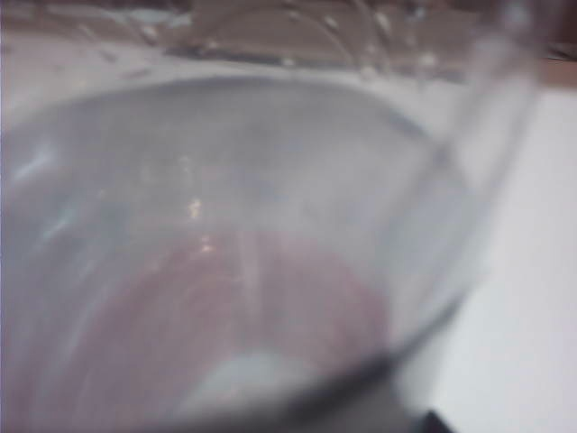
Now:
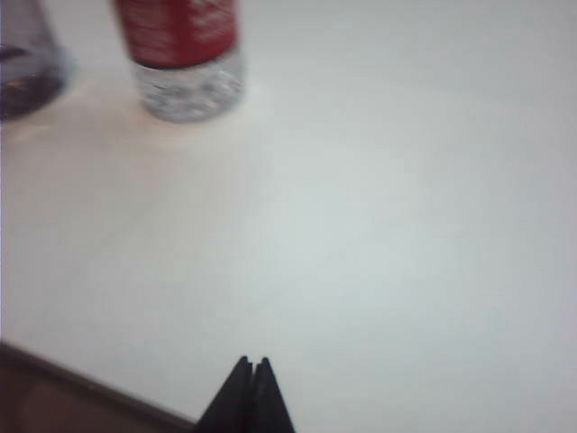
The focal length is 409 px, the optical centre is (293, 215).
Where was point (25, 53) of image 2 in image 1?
out of view
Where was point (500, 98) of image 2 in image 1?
out of view
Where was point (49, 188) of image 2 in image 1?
out of view
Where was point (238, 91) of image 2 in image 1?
out of view
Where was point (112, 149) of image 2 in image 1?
out of view
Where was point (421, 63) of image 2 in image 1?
out of view
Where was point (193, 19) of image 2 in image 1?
out of view
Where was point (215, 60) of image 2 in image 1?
out of view
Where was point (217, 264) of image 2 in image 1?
out of view
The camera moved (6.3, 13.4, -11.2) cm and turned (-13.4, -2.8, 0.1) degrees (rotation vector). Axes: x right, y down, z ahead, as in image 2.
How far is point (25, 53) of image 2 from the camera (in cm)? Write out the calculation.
In image 1: out of view, so can't triangulate
Estimated depth ≈ 23.3 cm
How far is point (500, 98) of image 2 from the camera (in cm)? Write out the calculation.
In image 1: out of view, so can't triangulate
Estimated depth ≈ 24.5 cm
